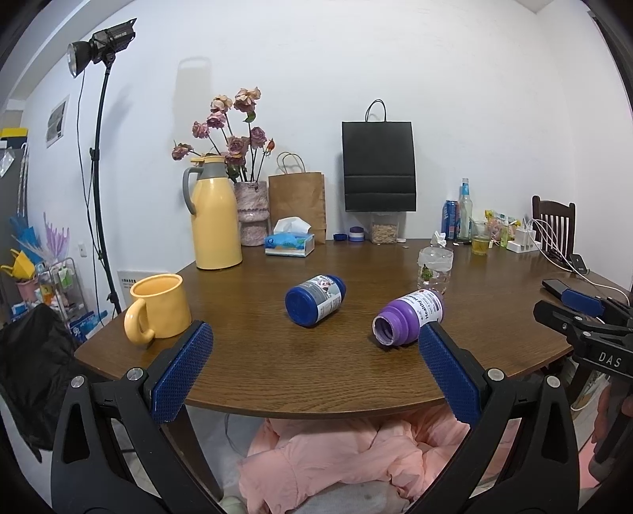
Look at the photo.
I'm trying to figure out if the spot at 332,347 or the spot at 401,51 is closer to the camera. Which?
It's the spot at 332,347.
Check whether the distance from the camera to the spot at 414,136 exceeds 400 mm. (yes/no)
Yes
What's the camera depth reading for the spot at 373,452, in mm?
206 mm, roughly.
If I'm looking through this camera, how far away is the spot at 356,344, in mm?
That's 310 mm.
please estimate depth for the spot at 463,276
Measure in mm.
527 mm or so.
